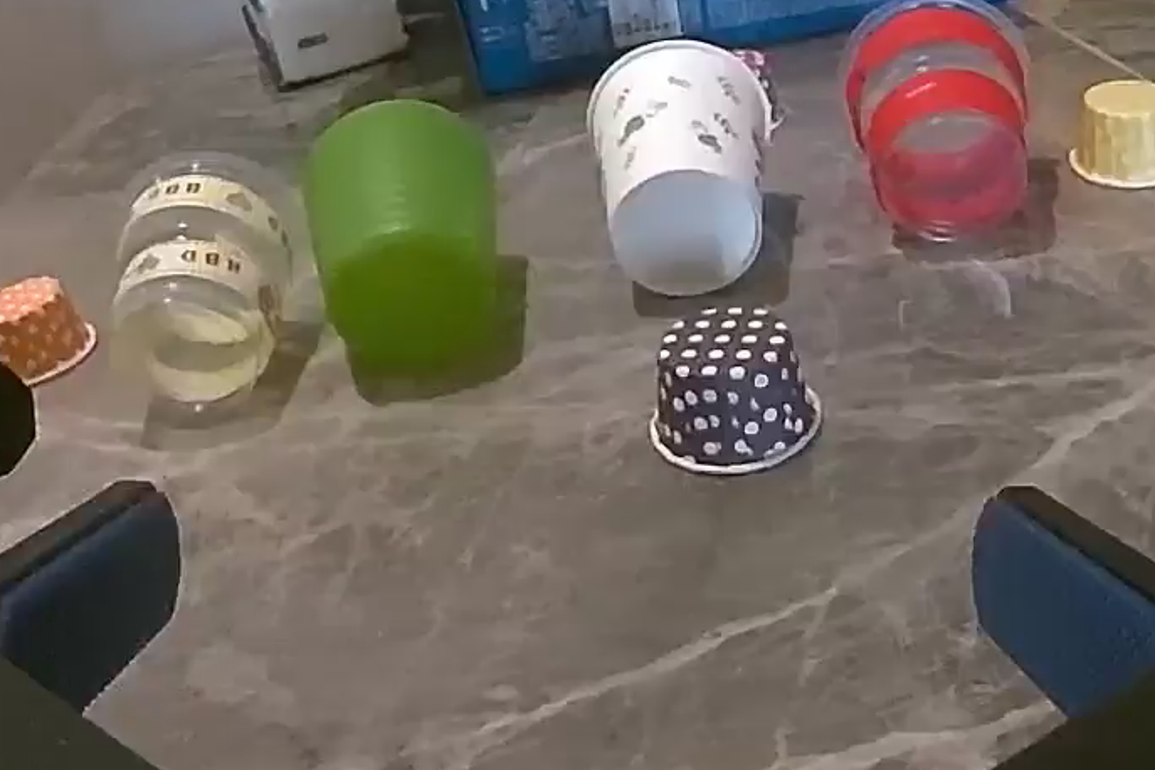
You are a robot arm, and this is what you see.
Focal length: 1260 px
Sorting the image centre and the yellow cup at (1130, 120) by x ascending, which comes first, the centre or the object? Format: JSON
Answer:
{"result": "the centre"}
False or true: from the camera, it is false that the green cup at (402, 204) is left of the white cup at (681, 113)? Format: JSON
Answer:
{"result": "false"}
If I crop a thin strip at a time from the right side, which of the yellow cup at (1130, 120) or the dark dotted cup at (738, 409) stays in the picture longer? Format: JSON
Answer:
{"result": "the dark dotted cup"}
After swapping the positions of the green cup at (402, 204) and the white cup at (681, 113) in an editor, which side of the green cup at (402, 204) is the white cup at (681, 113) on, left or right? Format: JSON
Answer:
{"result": "left"}
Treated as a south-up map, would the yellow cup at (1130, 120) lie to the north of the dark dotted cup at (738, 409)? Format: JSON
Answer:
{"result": "no"}
